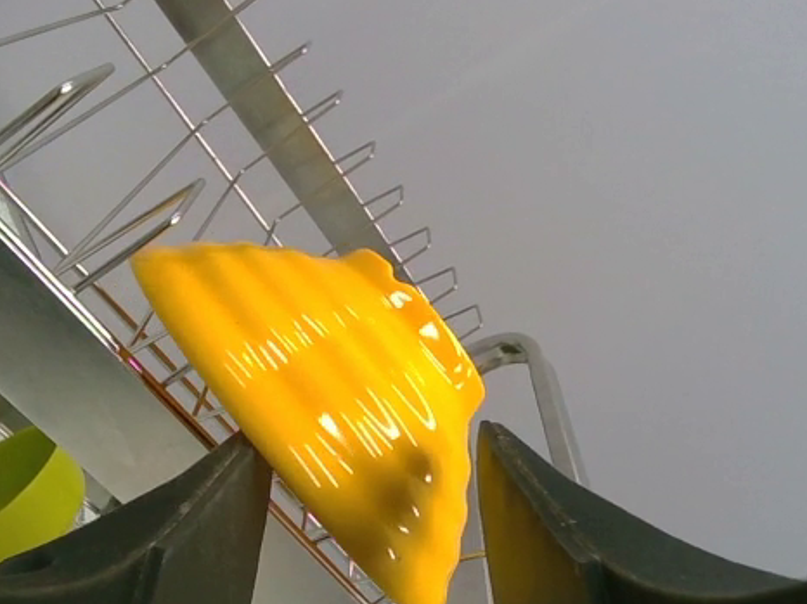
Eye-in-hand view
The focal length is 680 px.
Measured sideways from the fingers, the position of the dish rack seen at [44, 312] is 6.5 cm to the left.
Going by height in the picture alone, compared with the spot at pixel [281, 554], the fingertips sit higher.
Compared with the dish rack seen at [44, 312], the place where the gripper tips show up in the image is lower.
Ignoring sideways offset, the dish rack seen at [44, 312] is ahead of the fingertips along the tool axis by 1.1 cm.
